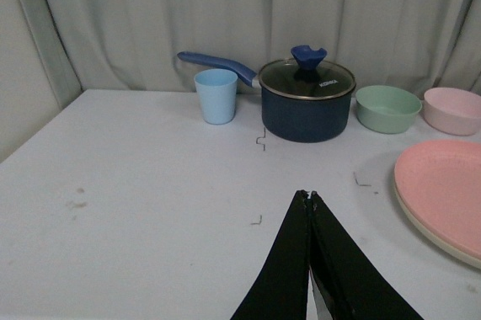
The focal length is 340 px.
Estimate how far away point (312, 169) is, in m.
0.51
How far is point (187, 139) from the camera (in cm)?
58.1
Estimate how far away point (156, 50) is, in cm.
65.6
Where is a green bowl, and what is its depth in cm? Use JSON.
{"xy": [399, 104], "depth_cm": 65.7}
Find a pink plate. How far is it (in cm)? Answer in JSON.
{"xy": [468, 194], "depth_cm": 46.4}
